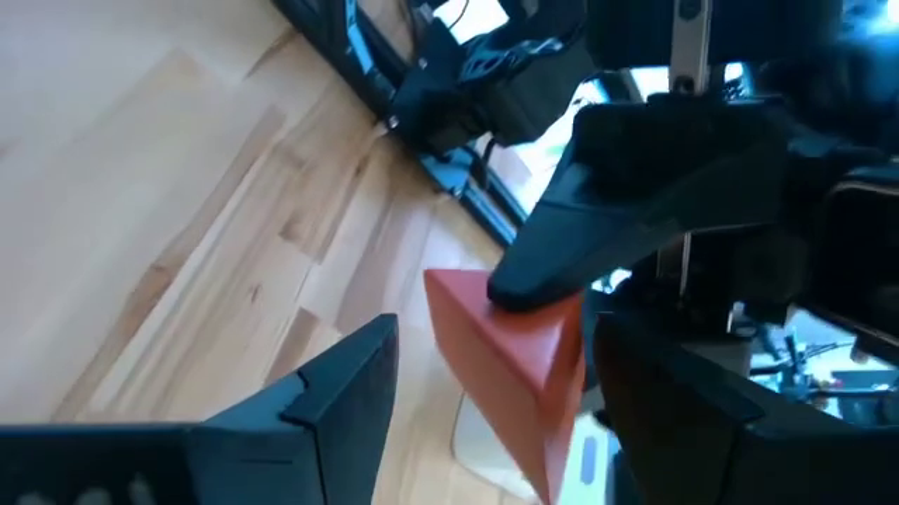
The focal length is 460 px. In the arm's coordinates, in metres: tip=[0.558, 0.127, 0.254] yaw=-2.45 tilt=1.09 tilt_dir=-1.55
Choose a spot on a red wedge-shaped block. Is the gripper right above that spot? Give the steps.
Red wedge-shaped block: pixel (513, 352)
Spot straight below the gripper: (502, 331)
Gap right in the picture ≈ -0.019 m (measured parallel to the ground, though from here the point appears right of the landing spot)
Gap up in the picture ≈ -0.010 m
Picture right, in the arm's axes = (cos(yaw), sin(yaw)) = (cos(-2.45), sin(-2.45)) = (-0.770, -0.638)
Picture up, in the arm's axes = (-sin(yaw), cos(yaw)) = (0.638, -0.770)
Move = gap right * picture right + gap up * picture up = -0.019 * (-0.770, -0.638) + (-0.010) * (0.638, -0.770) = (0.008, 0.020) m
Goal = tip + move = (0.558, 0.127) + (0.008, 0.020) = (0.566, 0.147) m
Length of the move = sqrt(0.008^2 + 0.020^2) = 0.022 m
Lined up (within 0.02 m)? 0.022 >= 0.02, so no
